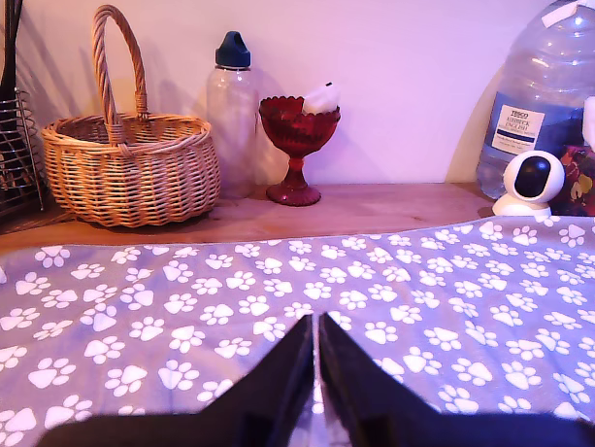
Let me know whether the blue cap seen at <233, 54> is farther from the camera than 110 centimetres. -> No.
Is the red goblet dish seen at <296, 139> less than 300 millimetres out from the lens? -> No.
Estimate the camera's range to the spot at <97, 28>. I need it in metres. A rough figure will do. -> I'd say 0.44 metres.
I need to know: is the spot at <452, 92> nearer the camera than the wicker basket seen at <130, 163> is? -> No.
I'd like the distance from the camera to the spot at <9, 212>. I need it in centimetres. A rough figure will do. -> About 51 centimetres.
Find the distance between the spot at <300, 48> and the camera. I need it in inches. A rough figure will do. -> The camera is 23 inches from the spot at <300, 48>.
